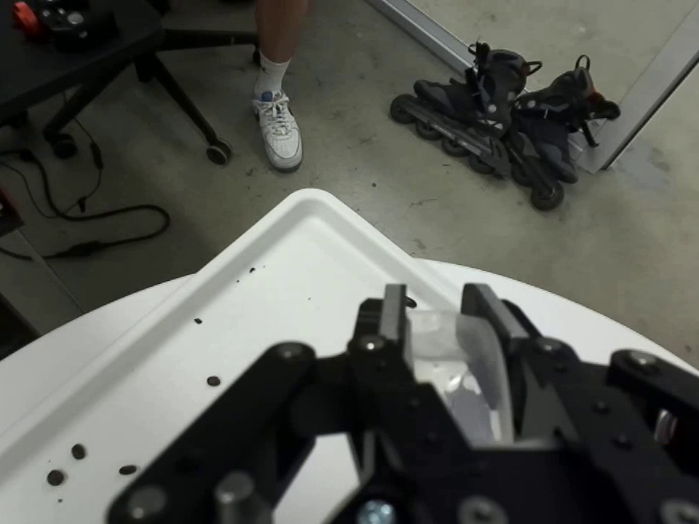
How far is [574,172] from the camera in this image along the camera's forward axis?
5.040 feet

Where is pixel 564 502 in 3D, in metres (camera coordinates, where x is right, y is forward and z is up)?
(0.034, 0.086, -0.038)

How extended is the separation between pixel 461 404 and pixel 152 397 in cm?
33.3

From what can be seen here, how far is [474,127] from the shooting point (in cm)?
154.7

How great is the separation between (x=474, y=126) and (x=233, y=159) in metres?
0.695

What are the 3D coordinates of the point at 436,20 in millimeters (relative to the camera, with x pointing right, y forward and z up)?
(306, 1894, 853)

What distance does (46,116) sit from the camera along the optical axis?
1.477 meters

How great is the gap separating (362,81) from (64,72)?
1.410m

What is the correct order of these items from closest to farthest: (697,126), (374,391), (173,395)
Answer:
1. (374,391)
2. (173,395)
3. (697,126)

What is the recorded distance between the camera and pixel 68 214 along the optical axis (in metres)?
1.348

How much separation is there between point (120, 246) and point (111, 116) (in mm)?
428

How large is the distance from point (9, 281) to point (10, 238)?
0.120m

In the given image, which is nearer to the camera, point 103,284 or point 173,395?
point 173,395

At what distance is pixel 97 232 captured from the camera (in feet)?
4.375

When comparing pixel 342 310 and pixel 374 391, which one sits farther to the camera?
pixel 342 310

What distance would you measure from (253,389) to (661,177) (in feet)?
6.125

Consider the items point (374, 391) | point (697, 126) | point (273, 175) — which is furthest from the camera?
point (697, 126)

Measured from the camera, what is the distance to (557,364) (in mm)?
124

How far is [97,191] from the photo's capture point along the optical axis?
1391mm

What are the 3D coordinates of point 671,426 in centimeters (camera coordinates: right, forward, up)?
(6.9, 11.7, -3.5)

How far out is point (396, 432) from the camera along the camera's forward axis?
92 millimetres

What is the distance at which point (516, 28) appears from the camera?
6.358ft

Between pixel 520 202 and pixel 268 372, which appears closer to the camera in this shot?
pixel 268 372
